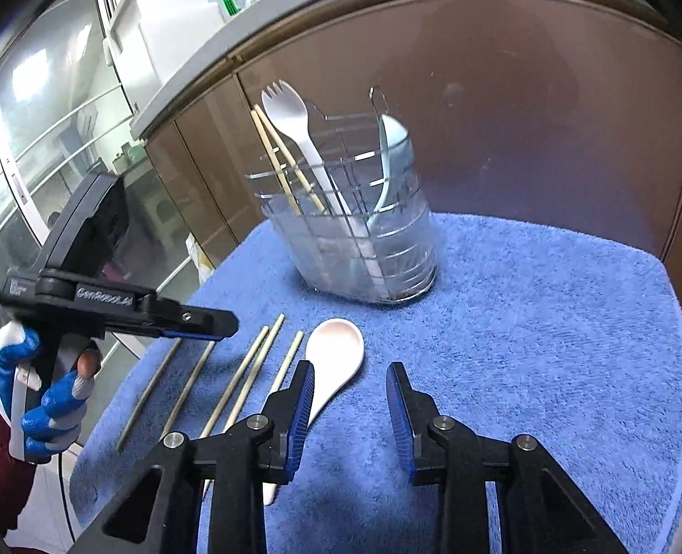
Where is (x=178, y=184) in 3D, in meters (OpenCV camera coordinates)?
(-0.435, -0.254, 0.637)

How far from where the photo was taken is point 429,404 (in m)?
0.083

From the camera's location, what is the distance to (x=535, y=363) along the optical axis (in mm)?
157

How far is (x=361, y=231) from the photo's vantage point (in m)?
0.197

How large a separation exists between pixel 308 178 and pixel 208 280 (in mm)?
277

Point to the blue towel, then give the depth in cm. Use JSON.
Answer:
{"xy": [548, 327], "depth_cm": 17.1}

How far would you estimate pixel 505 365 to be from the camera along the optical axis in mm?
165

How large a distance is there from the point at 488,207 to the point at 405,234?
15.9 cm

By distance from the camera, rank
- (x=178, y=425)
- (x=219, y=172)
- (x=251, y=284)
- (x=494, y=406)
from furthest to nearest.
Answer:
(x=219, y=172) > (x=251, y=284) > (x=178, y=425) > (x=494, y=406)

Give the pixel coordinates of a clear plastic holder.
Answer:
[358, 232]

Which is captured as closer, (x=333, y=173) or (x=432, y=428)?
(x=432, y=428)

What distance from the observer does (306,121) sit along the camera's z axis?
182 mm

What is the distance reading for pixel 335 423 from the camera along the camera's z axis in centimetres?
17.6

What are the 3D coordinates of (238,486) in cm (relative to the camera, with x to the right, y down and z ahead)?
(-2.4, 4.8, 4.8)

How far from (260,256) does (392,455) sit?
12.13 inches

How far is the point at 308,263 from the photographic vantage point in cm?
25.6

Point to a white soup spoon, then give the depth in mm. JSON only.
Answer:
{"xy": [334, 355], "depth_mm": 206}

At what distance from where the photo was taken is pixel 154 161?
0.627 m

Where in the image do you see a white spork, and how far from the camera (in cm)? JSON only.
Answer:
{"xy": [298, 132], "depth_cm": 18.3}

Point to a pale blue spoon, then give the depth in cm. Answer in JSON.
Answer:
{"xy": [391, 155], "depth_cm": 16.1}

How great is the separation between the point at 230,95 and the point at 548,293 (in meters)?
0.489

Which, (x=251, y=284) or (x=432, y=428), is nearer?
(x=432, y=428)
